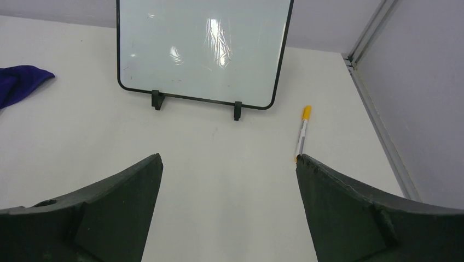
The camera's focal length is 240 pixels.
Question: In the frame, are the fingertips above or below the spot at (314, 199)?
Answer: In the frame, the fingertips are above the spot at (314, 199).

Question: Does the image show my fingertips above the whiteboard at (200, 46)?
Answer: No.

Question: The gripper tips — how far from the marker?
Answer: 14.8 inches away.

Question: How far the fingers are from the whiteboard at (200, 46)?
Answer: The fingertips are 12.6 inches from the whiteboard.

